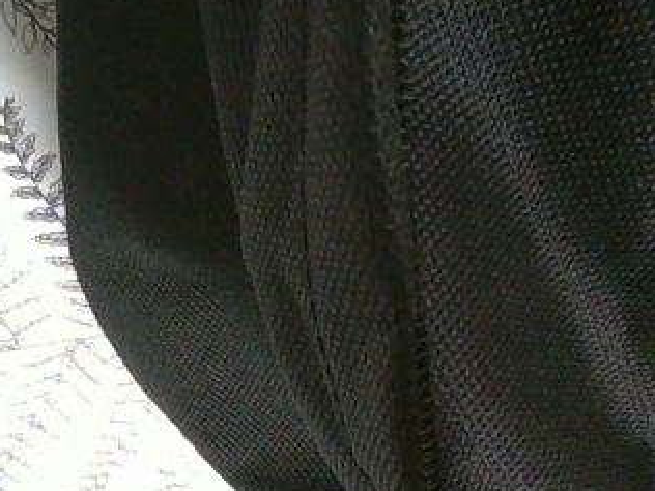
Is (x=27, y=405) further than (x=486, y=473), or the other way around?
(x=27, y=405)

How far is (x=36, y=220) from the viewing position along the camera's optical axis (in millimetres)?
170

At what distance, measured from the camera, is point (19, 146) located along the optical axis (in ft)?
0.54

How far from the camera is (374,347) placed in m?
0.08

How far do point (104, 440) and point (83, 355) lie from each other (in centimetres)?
2.3

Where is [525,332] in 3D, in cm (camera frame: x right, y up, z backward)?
(2.4, -1.1, -9.7)

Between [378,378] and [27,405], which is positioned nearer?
[378,378]

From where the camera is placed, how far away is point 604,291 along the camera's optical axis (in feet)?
0.33

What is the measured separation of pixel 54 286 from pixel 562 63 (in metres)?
0.12

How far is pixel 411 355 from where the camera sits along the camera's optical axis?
0.274 ft

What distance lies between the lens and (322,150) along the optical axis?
0.08 metres

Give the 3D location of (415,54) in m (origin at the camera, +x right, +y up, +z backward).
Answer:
(0.009, 0.019, -0.082)

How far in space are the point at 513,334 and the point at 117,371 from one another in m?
0.12

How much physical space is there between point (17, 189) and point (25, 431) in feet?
0.18

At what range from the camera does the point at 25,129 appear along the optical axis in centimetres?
16.4

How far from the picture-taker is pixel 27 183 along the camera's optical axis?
16.7 centimetres

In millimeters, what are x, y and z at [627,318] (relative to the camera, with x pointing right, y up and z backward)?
(39, -9, -101)

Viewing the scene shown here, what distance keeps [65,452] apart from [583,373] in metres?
0.13

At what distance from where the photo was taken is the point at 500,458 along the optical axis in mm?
98

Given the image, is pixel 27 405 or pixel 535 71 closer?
pixel 535 71
